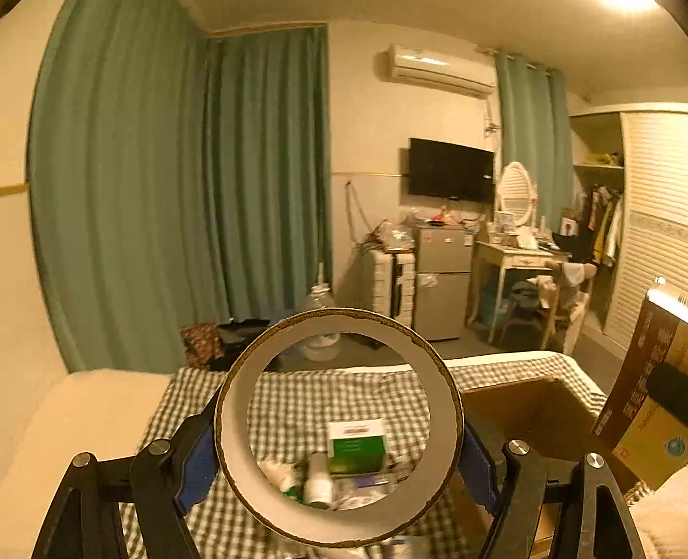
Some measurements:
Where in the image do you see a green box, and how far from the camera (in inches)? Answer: (x=357, y=449), 14.6 inches
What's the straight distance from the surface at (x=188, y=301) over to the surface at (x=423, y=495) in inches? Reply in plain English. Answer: That's roughly 75.3 inches.
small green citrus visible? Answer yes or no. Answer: No
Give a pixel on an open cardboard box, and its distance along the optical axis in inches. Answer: (x=533, y=403), 16.4 inches
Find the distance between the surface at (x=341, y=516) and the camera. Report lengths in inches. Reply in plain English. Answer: Its depth is about 3.2 inches.
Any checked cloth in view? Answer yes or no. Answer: Yes
